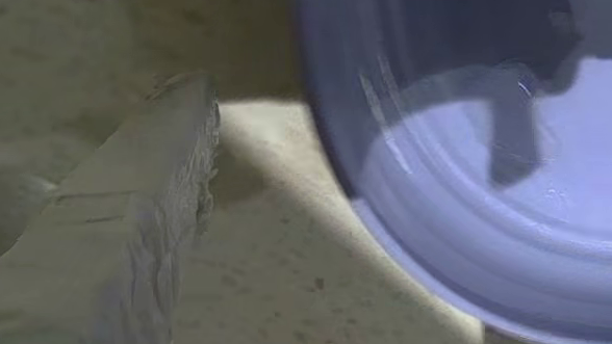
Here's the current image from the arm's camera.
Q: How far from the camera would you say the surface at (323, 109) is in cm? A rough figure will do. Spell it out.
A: thirteen centimetres
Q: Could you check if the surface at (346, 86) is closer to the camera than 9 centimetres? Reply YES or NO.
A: NO
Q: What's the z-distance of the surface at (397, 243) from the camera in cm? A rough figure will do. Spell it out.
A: fifteen centimetres
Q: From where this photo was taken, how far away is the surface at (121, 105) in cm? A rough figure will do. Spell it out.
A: sixteen centimetres
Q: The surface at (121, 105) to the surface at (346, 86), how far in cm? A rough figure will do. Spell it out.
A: five centimetres
